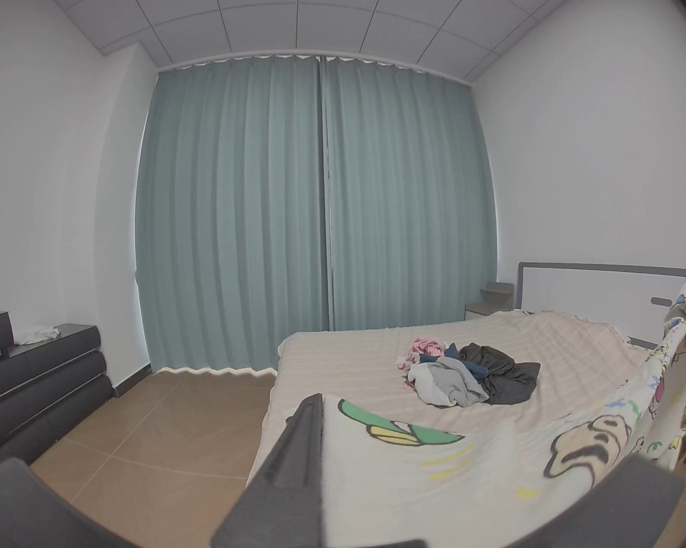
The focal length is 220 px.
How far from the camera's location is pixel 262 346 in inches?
66.61

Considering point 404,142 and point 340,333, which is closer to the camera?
point 340,333

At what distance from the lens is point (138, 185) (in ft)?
4.475

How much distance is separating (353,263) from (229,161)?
1.290m

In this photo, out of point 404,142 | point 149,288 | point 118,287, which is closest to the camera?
point 118,287

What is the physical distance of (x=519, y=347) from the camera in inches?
39.39

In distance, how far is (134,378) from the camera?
47.81 inches

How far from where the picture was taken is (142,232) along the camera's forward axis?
4.585 feet

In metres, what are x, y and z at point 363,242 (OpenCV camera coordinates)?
(0.162, -0.251, 1.774)

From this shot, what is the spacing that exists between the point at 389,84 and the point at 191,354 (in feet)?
10.123

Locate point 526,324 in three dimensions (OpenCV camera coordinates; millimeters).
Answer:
(1236, 326, 1247)

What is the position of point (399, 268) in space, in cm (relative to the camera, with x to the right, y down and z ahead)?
(46.8, -4.8, 184.9)

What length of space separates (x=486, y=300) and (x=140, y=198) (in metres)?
3.332

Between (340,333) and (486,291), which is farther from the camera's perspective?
(486,291)

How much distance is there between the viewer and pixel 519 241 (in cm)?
175.5

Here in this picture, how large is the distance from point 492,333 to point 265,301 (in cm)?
163.2

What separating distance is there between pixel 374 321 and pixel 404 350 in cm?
70.4

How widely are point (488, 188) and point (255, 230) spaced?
88.93 inches

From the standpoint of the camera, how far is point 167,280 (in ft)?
4.889

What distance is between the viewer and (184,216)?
4.904ft

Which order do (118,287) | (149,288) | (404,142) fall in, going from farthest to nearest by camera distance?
1. (404,142)
2. (149,288)
3. (118,287)

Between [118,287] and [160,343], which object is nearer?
[118,287]

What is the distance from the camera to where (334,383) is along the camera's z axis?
0.813m
